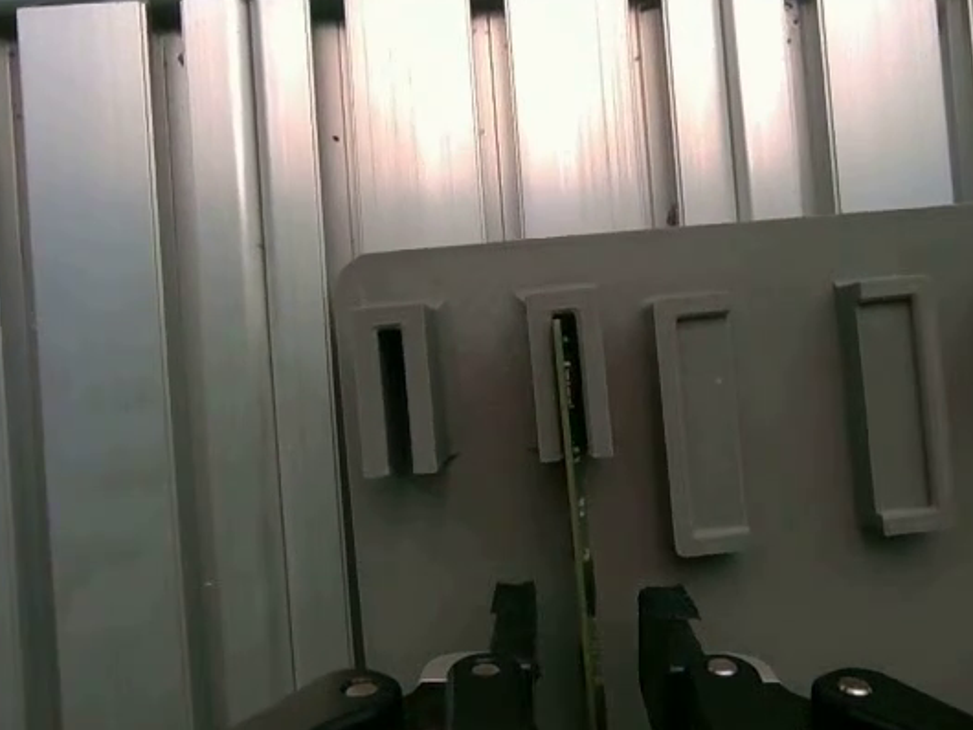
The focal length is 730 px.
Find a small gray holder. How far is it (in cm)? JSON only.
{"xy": [894, 380], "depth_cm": 16.6}
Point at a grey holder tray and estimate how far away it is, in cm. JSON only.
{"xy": [841, 450], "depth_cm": 17.3}
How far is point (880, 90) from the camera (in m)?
0.184
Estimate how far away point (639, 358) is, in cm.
17.0
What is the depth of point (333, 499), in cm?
17.6
